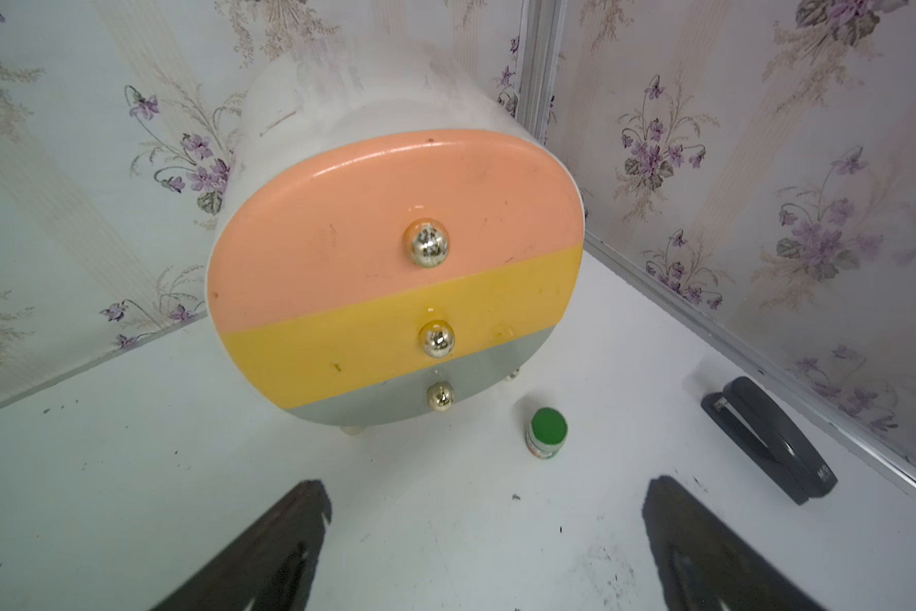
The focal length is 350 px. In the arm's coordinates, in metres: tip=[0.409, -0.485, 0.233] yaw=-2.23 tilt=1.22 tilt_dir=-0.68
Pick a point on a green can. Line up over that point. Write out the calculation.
Green can: pixel (547, 429)
Spot straight below the gripper: (469, 589)
Gap right in the picture ~ 0.063 m
Gap up in the picture ~ 0.100 m
Picture right, in the arm's axes = (cos(yaw), sin(yaw)) = (cos(-2.23), sin(-2.23)) = (-0.612, -0.790)
Picture up, in the arm's axes = (-sin(yaw), cos(yaw)) = (0.790, -0.612)
Move = gap right * picture right + gap up * picture up = 0.063 * (-0.612, -0.790) + 0.100 * (0.790, -0.612) = (0.040, -0.111) m
Target = tip + move = (0.409, -0.485) + (0.040, -0.111) = (0.449, -0.596) m
Length of the move = sqrt(0.040**2 + (-0.111)**2) = 0.118 m
Lined up already (within 0.02 m)? 0.118 >= 0.02, so no
